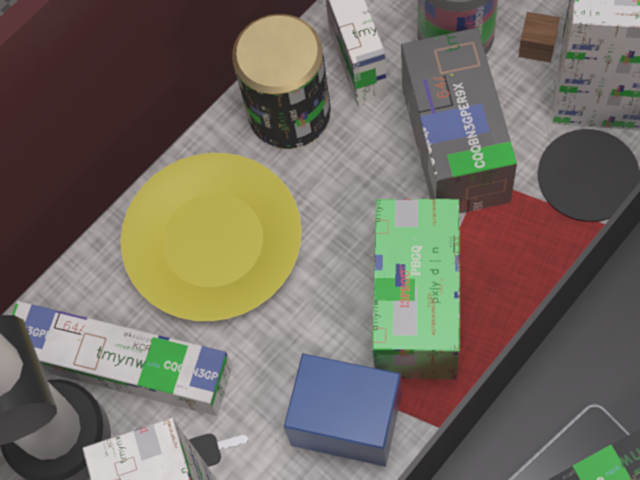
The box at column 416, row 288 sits 987 mm from the camera.
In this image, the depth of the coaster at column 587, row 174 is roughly 1095 mm.
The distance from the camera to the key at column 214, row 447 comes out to 1030 mm.
